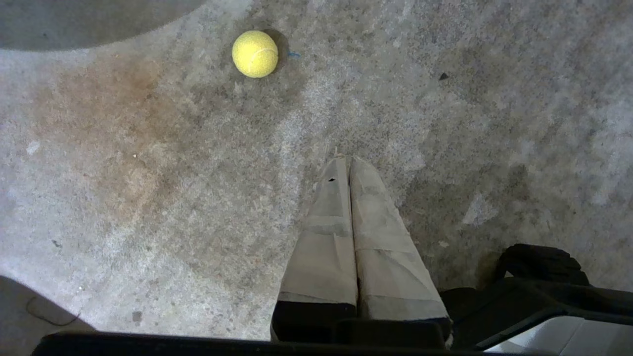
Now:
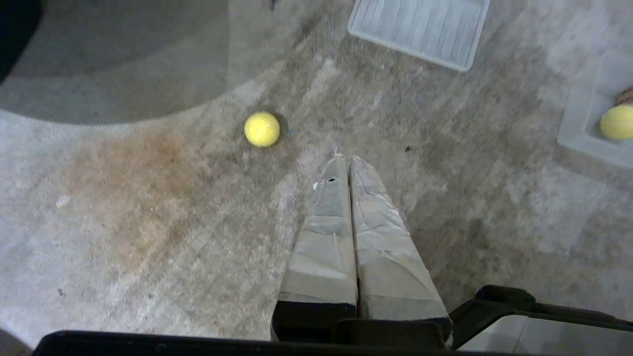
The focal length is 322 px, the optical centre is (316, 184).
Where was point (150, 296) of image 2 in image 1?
[149, 248]
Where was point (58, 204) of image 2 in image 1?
[29, 151]
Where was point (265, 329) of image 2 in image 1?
[272, 281]
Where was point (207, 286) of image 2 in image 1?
[208, 238]
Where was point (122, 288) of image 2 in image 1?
[118, 240]
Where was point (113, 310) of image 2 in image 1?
[113, 261]
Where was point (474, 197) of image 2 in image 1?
[521, 138]
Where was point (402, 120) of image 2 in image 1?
[439, 36]
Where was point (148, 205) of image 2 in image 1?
[130, 151]
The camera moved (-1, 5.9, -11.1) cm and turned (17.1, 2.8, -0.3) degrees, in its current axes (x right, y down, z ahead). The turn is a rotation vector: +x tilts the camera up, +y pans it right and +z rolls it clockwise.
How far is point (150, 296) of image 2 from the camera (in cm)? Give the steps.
Same point in image 1: (149, 248)
Lens distortion: small
Without the rotation = (149, 248) rotated by (-17.1, -2.8, 0.3) degrees = (107, 360)
Disparity in y = 360 − 296 = 64 px
Pixels from centre = 360 − 184 = 176 px
Depth = (focal length × move down − pixels from centre × move ahead) ÷ disparity = (322 × 5.9 − 176 × (-11.1)) ÷ 64 = (1899.8 − (-1953.6)) ÷ 64 = 3853.4 ÷ 64 = 60.2 cm
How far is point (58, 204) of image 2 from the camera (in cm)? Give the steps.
Same point in image 1: (29, 151)
Lens distortion: small
Without the rotation = (29, 151) rotated by (-17.1, -2.8, 0.3) degrees = (-5, 247)
Disparity in x = -5 − 58 = -63 px
Pixels from centre = -5 − 316 = -321 px
Depth = (focal length × move right − pixels from centre × move ahead) ÷ disparity = (322 × (-1) − (-321) × (-11.1)) ÷ (-63) = (-322 − 3563.1) ÷ (-63) = -3885.1 ÷ (-63) = 61.7 cm
